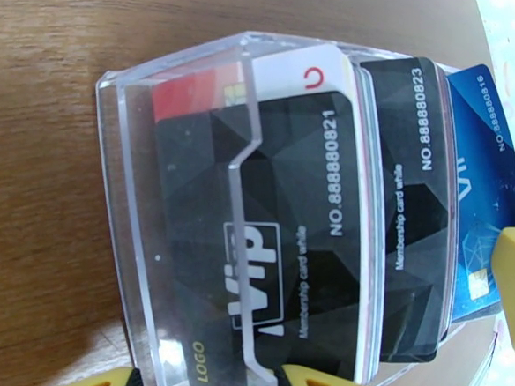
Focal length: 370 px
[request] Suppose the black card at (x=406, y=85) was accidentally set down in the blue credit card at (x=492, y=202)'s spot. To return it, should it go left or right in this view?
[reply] Left.
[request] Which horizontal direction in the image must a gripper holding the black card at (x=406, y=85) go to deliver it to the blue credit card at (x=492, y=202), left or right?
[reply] Right.
